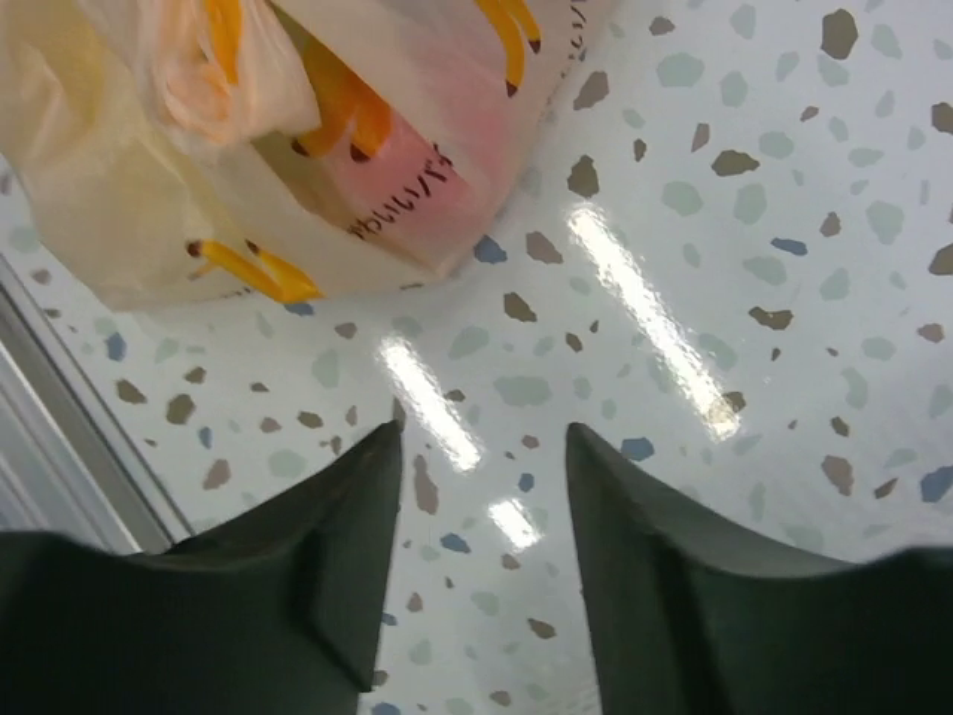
How long is a straight line from the fingertips to the bag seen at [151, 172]?
15.5 centimetres

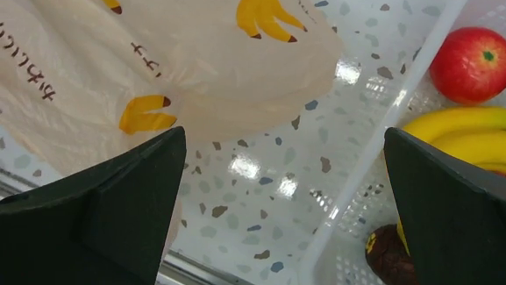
How long is a straight line from the fingertips to the banana seen at [137, 118]?
8.5 centimetres

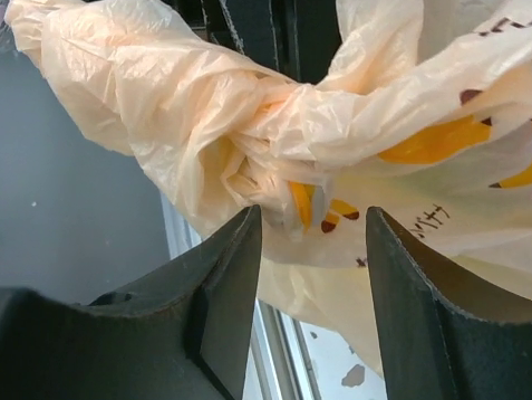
How long is a straight line from the fingertips to the bag seen at [487, 106]?
6.8 centimetres

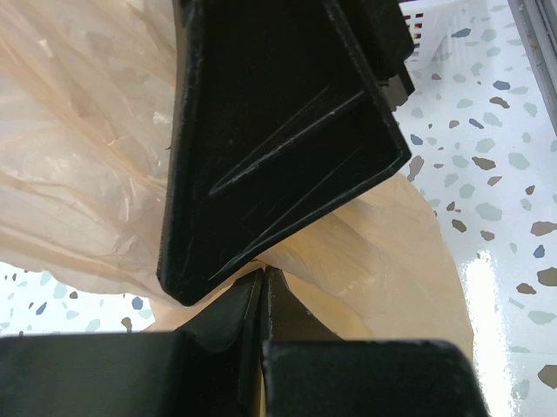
How long is a straight line from the fingertips to the white perforated basket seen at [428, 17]?
27.9 centimetres

